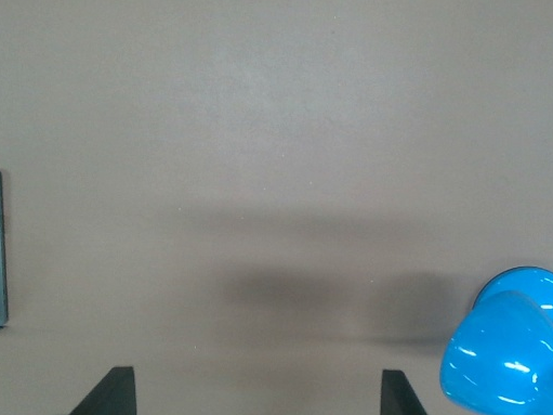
* **depth at the spot at (x=539, y=114) (millimetres):** 515
* **point-to-point distance the spot at (x=280, y=18)–the spot at (x=539, y=114) (millimetres):** 341
* **camera-to-spot at (x=3, y=393) distance (millimetres):** 582
* **d(the spot at (x=417, y=191), the spot at (x=3, y=393)) (millimetres):** 629
